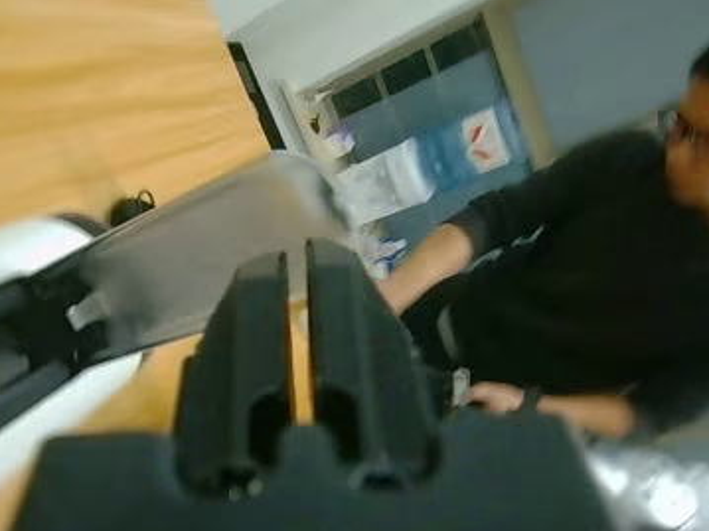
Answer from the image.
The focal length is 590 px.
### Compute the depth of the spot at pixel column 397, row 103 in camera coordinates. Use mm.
Approximately 2674 millimeters.

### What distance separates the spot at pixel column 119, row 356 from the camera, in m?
Looks like 0.260 meters.

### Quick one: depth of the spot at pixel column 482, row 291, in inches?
It's 41.5 inches away.

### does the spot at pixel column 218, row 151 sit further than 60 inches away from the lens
No

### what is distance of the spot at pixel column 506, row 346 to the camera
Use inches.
39.9 inches.

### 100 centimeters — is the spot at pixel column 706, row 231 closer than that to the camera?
Yes

